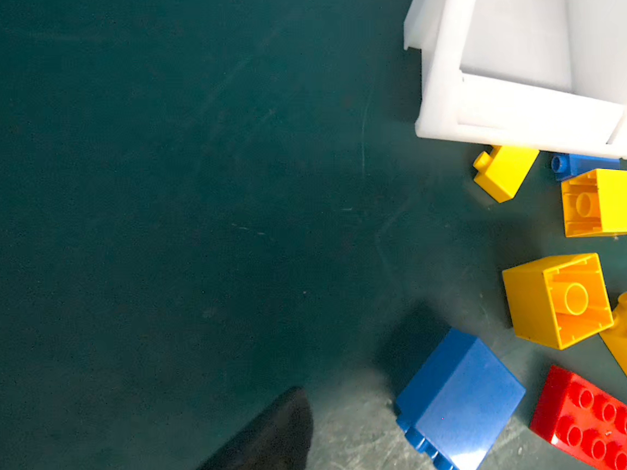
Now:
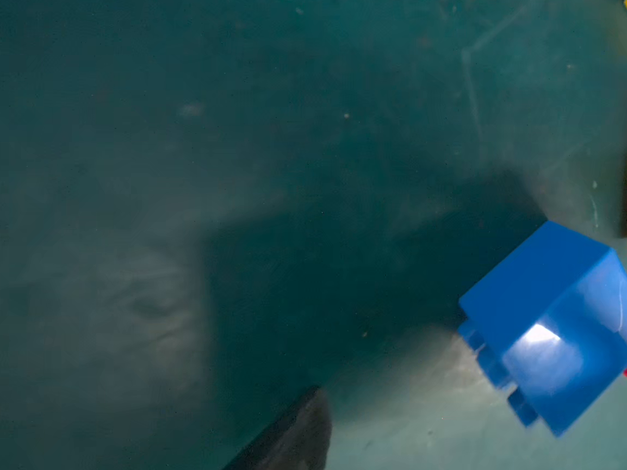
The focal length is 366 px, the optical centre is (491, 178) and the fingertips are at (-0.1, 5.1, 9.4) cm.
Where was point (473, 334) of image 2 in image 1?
[405, 424]
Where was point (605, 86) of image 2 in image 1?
[473, 231]
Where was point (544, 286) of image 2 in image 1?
[439, 377]
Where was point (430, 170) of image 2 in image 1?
[363, 313]
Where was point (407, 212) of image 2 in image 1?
[352, 345]
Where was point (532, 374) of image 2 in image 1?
[444, 442]
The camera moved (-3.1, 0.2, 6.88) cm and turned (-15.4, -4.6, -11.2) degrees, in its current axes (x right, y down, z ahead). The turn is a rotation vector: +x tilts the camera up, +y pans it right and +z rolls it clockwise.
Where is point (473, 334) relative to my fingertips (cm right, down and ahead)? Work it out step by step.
In image 1: (405, 424)
Lens distortion: small
With the camera's turn undone = (405, 424) rotated by (15.4, 4.6, 11.2) degrees = (413, 283)
Disparity in x = 413 − 473 = -60 px
Pixels from centre = 413 − 491 = -78 px
Depth = (focal length × move right − pixels from centre × move ahead) ÷ disparity = (366 × (-3.1) − (-78) × 6.88) ÷ (-60) = (-1134.6 − (-536.64)) ÷ (-60) = -597.96 ÷ (-60) = 10.0 cm
Right of the camera ≈ -0.5 cm
Down from the camera ≈ 3.9 cm
From the fingertips = (right, down, depth) − fingertips = (-0.5, 3.9, 10.0) − (-0.1, 5.1, 9.4) = (-0.4, -1.2, 0.6) cm
If I closed now, would that point be between the fingertips? maybe
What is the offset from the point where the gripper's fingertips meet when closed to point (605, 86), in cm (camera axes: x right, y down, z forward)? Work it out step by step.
In image 1: (473, 231)
Lens distortion: small
With the camera's turn undone = (473, 231) rotated by (15.4, 4.6, 11.2) degrees = (502, 131)
Disparity in x = 502 − 605 = -103 px
Pixels from centre = 502 − 491 = 11 px
Depth = (focal length × move right − pixels from centre × move ahead) ÷ disparity = (366 × (-3.1) − 11 × 6.88) ÷ (-103) = (-1134.6 − 75.68) ÷ (-103) = -1210.28 ÷ (-103) = 11.8 cm
Right of the camera ≈ 3.6 cm
Down from the camera ≈ -2.7 cm
From the fingertips = (right, down, depth) − fingertips = (3.6, -2.7, 11.8) − (-0.1, 5.1, 9.4) = (3.7, -7.8, 2.4) cm
If I closed now, would that point be between the fingertips? no
